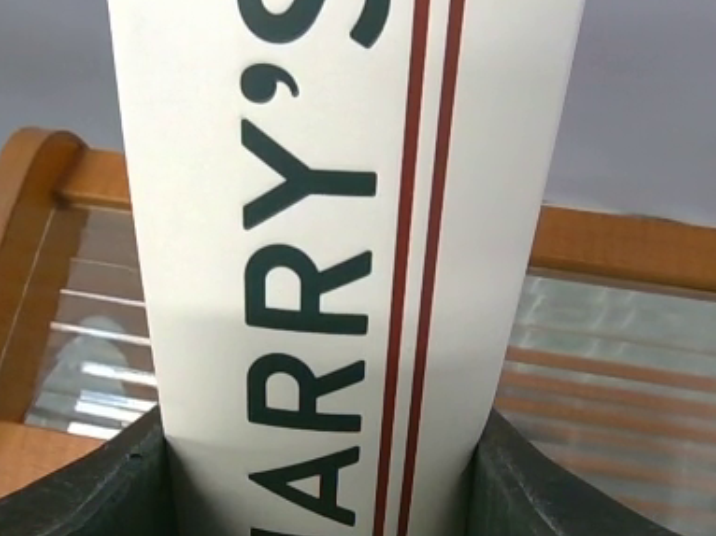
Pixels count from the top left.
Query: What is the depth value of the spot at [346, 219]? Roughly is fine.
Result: The camera sees the spot at [346, 219] at a depth of 9 cm.
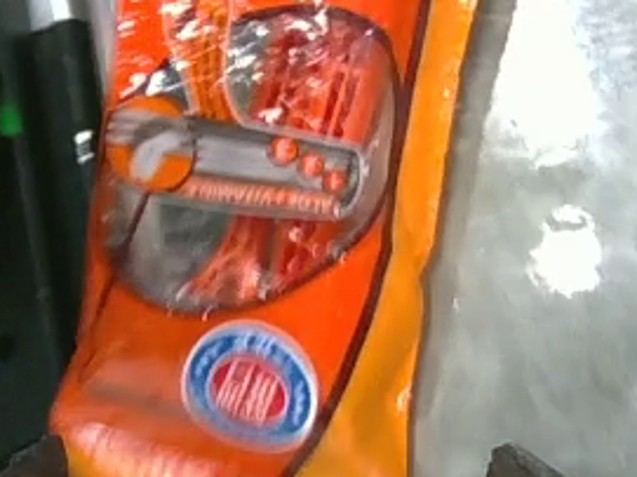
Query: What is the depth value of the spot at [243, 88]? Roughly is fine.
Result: The camera sees the spot at [243, 88] at a depth of 15 cm.
